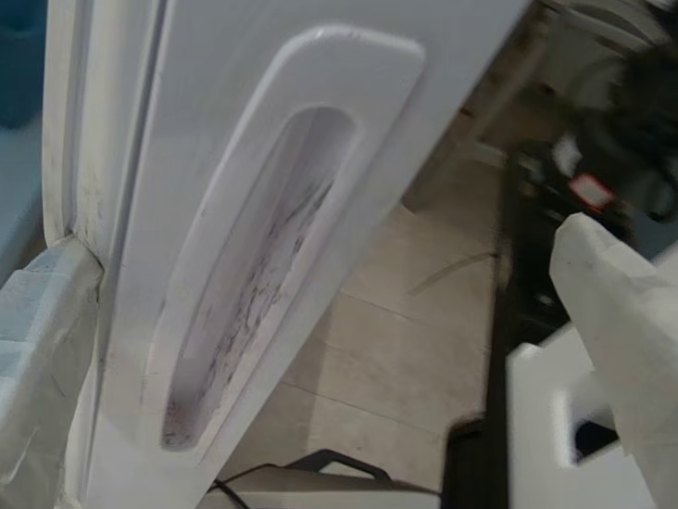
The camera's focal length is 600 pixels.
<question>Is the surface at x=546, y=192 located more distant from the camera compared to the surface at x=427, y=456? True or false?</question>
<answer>False</answer>
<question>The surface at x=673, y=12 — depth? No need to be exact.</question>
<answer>554 mm</answer>
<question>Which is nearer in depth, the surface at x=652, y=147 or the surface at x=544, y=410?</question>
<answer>The surface at x=544, y=410</answer>
